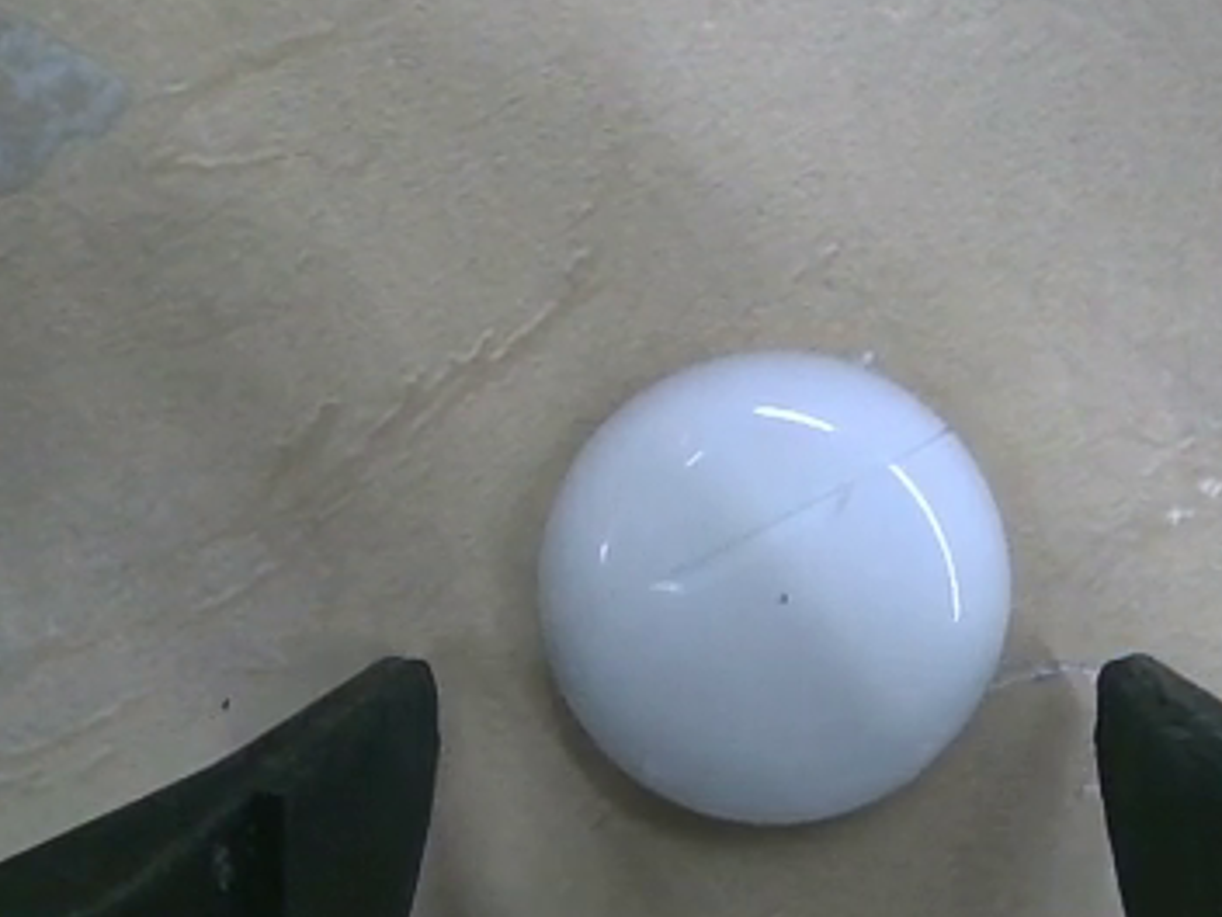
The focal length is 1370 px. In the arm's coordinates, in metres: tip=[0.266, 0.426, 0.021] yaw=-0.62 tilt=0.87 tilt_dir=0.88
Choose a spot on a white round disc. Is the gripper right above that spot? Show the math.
White round disc: at (772, 581)
Going straight down, the gripper lands at: (766, 683)
Gap right in the image ≈ 0.000 m
Gap up in the image ≈ 0.011 m
Image right, in the arm's axes = (cos(yaw), sin(yaw)) = (cos(-0.62), sin(-0.62)) = (0.814, -0.581)
Image up, in the arm's axes = (-sin(yaw), cos(yaw)) = (0.581, 0.814)
Move = gap right · image right + gap up · image up = 0.000 · (0.814, -0.581) + 0.011 · (0.581, 0.814) = (0.006, 0.009) m
Target = tip + move = (0.266, 0.426) + (0.006, 0.009) = (0.272, 0.435) m
Length of the move = √(0.006² + 0.009²) = 0.011 m
Lined up (within 0.02 m)? 0.011 < 0.02, so yes
